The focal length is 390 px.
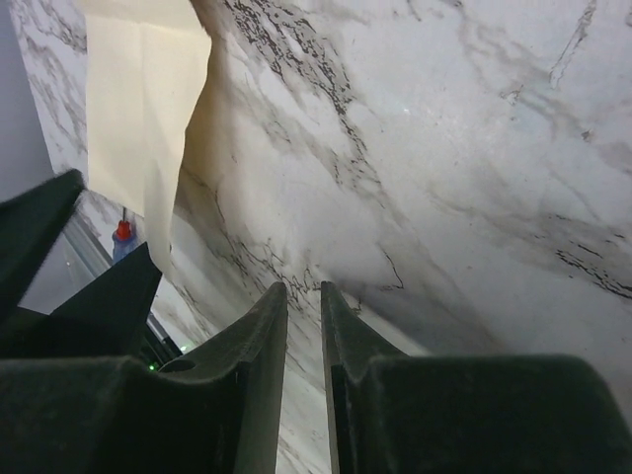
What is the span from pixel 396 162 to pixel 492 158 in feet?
0.092

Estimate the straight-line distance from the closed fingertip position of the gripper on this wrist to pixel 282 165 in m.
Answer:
0.049

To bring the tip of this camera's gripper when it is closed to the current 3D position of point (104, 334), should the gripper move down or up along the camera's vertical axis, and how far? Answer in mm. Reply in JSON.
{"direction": "down", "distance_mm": 27}

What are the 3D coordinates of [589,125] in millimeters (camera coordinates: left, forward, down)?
(-56, 79, -23)

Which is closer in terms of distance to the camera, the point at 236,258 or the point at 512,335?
the point at 512,335

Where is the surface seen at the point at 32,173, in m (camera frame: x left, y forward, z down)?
(0.358, 0.477, -0.083)

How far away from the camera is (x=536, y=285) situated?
3.90 inches

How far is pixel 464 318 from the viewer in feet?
0.390

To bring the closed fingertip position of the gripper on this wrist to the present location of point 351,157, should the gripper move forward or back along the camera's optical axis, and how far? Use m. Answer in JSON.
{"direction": "back", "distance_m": 0.023}

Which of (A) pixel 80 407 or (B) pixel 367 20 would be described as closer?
(A) pixel 80 407

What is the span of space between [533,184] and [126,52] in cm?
19.8

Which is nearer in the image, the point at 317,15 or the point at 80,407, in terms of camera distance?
the point at 80,407

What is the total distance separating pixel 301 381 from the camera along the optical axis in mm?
211

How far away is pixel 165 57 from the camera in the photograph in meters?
0.167

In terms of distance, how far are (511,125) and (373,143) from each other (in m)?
0.040

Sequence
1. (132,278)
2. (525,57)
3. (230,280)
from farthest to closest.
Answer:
(230,280)
(132,278)
(525,57)

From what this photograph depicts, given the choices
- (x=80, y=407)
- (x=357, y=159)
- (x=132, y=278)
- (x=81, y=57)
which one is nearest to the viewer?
(x=80, y=407)

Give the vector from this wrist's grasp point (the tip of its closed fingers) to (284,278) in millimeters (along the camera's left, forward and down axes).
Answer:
(10, 32, -1)

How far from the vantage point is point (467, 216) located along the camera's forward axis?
105mm

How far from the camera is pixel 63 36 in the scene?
0.856 ft

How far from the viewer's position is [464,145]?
98 millimetres

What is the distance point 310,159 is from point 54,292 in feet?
2.108

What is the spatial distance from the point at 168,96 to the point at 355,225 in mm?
109

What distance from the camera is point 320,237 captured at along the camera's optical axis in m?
0.152

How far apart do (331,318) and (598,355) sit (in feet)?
0.220

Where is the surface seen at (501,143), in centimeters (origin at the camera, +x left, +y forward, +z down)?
(-4.4, 9.2, -2.3)

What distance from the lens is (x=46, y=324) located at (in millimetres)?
202
